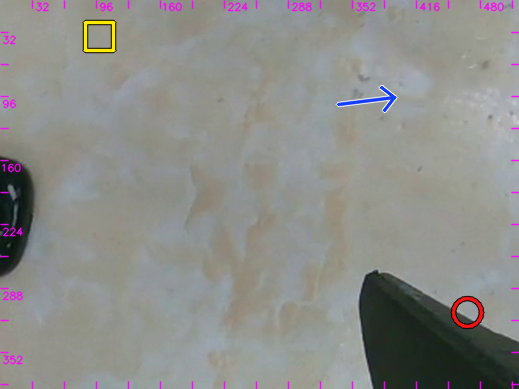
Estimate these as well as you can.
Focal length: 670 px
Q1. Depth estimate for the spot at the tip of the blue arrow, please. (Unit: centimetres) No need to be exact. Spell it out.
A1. Thirty centimetres.

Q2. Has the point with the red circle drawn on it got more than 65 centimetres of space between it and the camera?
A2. No.

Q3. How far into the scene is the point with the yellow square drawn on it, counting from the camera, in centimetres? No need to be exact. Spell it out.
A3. Thirty centimetres.

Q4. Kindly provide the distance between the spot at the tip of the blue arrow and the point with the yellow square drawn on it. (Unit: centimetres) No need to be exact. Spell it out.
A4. Thirteen centimetres.

